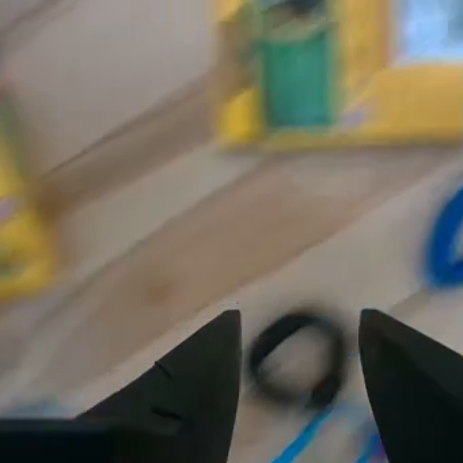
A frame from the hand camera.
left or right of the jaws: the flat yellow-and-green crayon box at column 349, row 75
right

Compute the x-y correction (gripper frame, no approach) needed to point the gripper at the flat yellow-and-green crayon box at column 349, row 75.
Move 2.3cm to the right and 6.0cm up.

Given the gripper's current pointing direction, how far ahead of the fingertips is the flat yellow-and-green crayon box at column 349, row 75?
9.0cm more.

